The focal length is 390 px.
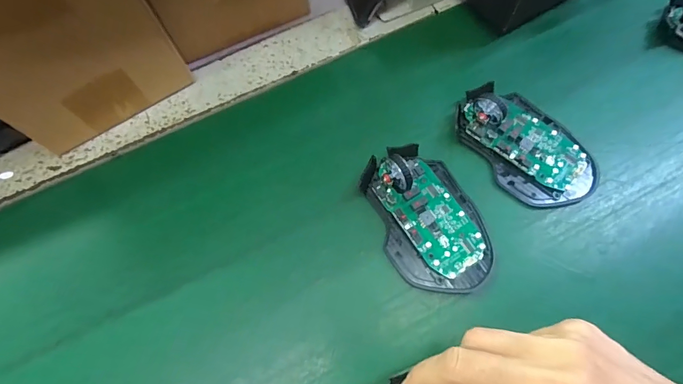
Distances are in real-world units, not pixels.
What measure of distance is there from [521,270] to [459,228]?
55mm

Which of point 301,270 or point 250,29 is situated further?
point 250,29

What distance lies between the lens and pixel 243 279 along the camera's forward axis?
0.30m

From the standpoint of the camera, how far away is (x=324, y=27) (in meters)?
0.37

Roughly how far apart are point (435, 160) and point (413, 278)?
95 mm

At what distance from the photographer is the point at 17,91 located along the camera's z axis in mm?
276

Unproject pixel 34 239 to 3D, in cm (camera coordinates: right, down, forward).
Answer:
(-24.4, 3.8, 31.1)

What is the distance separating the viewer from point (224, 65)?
360mm

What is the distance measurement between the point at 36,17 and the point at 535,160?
35.8 cm

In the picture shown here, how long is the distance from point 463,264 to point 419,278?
3.3cm

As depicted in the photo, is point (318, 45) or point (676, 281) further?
point (318, 45)

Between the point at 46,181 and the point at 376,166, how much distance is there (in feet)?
0.89

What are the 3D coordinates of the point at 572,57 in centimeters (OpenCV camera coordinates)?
(21.1, -12.3, 35.9)

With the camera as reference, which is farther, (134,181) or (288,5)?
(288,5)

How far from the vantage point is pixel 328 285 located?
293 millimetres

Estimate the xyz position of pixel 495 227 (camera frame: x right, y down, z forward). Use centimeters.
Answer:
(11.7, 2.7, 29.7)

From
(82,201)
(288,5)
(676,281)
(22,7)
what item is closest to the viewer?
(22,7)

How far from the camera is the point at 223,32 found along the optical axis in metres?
0.35

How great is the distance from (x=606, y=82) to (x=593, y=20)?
0.219 feet

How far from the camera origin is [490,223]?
297 mm

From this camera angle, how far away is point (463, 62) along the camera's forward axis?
0.36 meters

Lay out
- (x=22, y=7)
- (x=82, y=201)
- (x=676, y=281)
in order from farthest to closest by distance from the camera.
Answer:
1. (x=82, y=201)
2. (x=676, y=281)
3. (x=22, y=7)

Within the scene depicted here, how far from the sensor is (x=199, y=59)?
35.9cm
